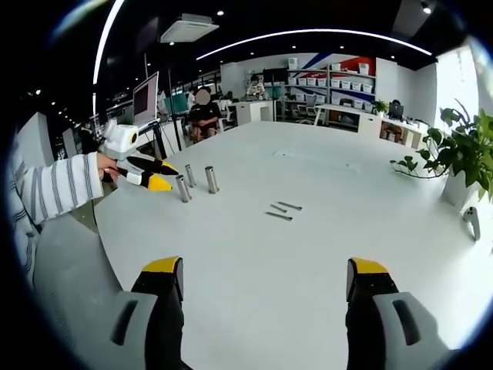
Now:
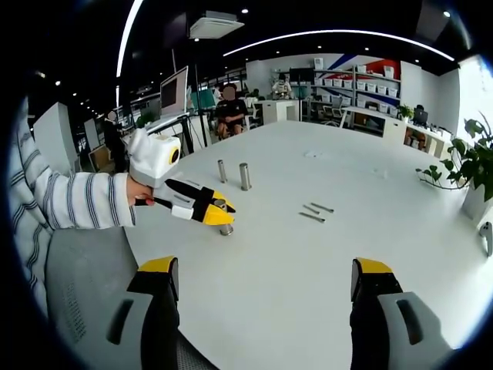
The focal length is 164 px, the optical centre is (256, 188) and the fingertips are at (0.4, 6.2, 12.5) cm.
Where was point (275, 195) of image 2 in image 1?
[242, 196]
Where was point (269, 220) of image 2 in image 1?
[236, 222]
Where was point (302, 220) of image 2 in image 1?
[269, 220]
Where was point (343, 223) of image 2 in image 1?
[313, 219]
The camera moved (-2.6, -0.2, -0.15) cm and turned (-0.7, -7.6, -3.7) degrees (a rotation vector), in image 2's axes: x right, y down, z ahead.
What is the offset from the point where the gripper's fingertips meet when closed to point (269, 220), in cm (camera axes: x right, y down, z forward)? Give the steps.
Match in image 1: (236, 222)
Lens distortion: too large to triangulate
Estimated depth: about 30.5 cm
Right of the camera: about 2.5 cm
Down from the camera: about 6.1 cm
Offset = (right, down, depth) - fingertips = (2.5, 6.1, 30.5) - (0.4, 6.2, 12.5) = (2.1, -0.1, 18.0) cm
Between the fingers? no
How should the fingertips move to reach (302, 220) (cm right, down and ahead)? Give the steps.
Match in image 1: (269, 220)
Lens distortion: too large to triangulate
Estimated depth: about 29.7 cm
Right of the camera: about 8.6 cm
Down from the camera: about 6.0 cm
Offset = (right, down, depth) - fingertips = (8.6, 6.0, 29.7) - (0.4, 6.2, 12.5) = (8.2, -0.2, 17.2) cm
Between the fingers? no
